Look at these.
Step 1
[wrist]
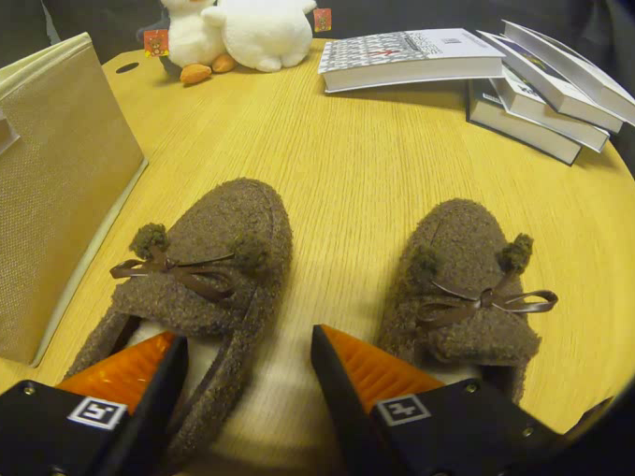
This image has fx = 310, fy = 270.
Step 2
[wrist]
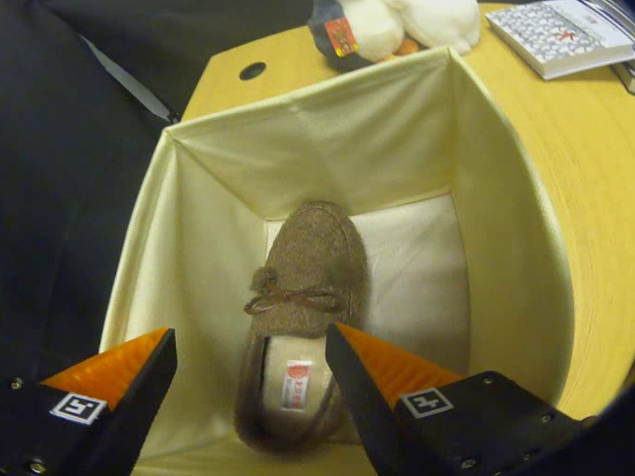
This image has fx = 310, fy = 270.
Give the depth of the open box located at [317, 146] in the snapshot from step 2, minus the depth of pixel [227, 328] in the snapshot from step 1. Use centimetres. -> 7.4 cm
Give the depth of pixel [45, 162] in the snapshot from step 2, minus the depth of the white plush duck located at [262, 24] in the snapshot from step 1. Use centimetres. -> 19.3 cm
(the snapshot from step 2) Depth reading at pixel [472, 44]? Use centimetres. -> 30.9 cm
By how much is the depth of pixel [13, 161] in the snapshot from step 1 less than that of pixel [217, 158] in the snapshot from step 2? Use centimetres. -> 10.6 cm
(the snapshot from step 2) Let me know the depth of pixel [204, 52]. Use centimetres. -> 61.6 cm
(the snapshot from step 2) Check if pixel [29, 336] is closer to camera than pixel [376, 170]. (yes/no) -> No
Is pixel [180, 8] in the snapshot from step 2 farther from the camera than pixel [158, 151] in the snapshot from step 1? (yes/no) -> Yes
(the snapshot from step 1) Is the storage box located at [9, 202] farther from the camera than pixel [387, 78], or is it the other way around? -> Pixel [387, 78]
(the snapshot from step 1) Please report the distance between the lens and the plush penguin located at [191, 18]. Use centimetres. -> 30.8 cm
